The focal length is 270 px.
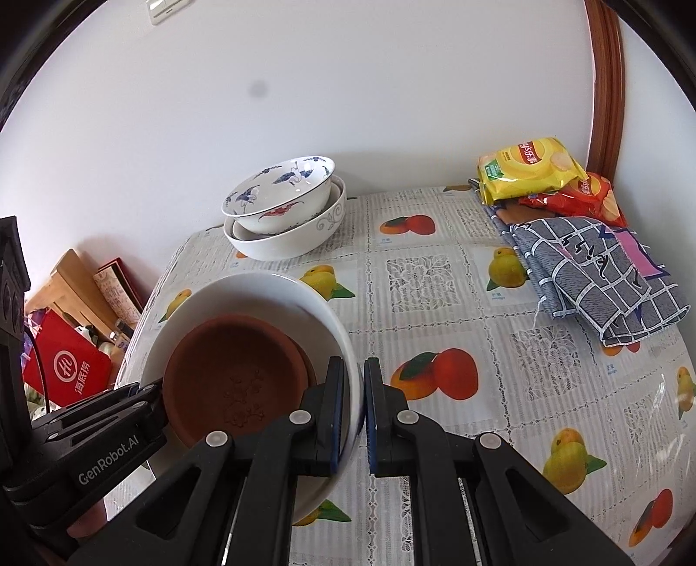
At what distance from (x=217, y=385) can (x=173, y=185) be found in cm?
54.7

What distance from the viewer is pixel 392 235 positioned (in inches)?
15.01

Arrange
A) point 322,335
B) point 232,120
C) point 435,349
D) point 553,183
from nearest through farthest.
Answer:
1. point 322,335
2. point 435,349
3. point 553,183
4. point 232,120

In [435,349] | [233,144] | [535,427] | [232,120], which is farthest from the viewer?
[233,144]

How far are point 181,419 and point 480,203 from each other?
48.3cm

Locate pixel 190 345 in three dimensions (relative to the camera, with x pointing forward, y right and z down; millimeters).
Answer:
(115, -82, 24)

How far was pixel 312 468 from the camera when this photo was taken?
65mm

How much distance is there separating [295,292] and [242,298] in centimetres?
3.5

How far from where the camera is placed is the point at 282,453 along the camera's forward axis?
6.2 cm

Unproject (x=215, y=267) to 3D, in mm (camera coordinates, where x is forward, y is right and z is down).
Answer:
(422, -241, -51)

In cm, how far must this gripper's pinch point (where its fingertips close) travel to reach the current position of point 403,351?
14.4

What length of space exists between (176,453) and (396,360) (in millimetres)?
209

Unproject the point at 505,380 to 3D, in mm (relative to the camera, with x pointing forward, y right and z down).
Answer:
(218, 145, 79)

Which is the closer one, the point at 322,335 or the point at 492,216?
the point at 322,335

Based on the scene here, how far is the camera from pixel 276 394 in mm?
116

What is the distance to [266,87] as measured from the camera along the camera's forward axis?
0.34 m

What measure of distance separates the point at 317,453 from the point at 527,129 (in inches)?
23.61

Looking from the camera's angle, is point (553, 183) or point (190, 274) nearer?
point (553, 183)

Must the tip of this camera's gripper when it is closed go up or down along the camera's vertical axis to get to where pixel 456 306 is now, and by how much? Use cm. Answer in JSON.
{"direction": "up", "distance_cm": 2.6}

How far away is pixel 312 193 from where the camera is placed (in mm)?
320

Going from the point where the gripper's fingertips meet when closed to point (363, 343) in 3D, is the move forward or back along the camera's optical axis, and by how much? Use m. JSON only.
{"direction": "forward", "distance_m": 0.149}

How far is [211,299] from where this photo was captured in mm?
135

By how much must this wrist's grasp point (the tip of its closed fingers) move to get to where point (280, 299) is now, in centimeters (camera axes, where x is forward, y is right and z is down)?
(0.2, -3.8, -3.5)

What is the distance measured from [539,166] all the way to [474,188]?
0.14 metres

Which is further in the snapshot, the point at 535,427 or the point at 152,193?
the point at 152,193

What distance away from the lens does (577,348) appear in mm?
210

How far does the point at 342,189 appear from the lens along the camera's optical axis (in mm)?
373
